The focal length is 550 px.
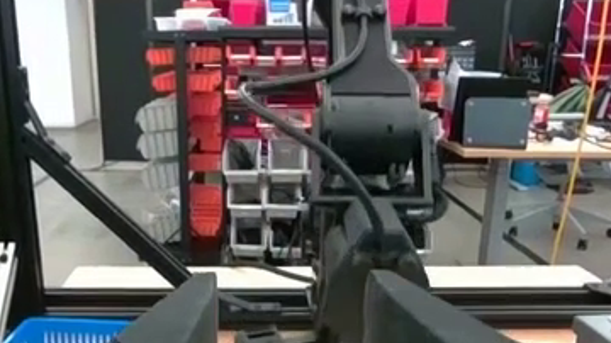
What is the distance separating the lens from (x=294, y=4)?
7.172 ft

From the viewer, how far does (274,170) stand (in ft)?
7.35

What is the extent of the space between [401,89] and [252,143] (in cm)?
197.6

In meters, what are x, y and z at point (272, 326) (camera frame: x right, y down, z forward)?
(-0.039, 0.178, 0.622)

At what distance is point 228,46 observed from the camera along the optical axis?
7.498 ft

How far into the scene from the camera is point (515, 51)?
4.74 metres

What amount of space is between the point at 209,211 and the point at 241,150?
372 millimetres

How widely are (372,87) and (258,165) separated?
1.91 m

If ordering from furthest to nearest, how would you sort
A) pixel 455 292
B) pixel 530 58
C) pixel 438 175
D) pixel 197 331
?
1. pixel 530 58
2. pixel 455 292
3. pixel 438 175
4. pixel 197 331

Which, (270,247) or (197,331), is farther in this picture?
(270,247)

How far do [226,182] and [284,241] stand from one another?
1.155ft

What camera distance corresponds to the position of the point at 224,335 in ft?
1.99

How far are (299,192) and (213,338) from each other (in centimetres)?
219.2

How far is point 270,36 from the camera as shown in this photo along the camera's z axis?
2.17 m

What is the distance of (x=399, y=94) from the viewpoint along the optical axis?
0.38 meters

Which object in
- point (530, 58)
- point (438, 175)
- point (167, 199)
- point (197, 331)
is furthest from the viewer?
point (530, 58)

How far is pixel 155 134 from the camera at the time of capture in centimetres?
261.1

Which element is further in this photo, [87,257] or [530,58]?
[530,58]

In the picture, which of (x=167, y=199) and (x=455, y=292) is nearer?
(x=455, y=292)

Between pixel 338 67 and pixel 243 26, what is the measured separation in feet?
6.37

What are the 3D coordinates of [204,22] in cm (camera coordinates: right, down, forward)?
(-44.4, -64.1, 238.1)

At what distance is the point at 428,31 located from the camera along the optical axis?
2.15 m

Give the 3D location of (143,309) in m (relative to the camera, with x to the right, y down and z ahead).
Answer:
(-0.194, 0.165, 0.631)
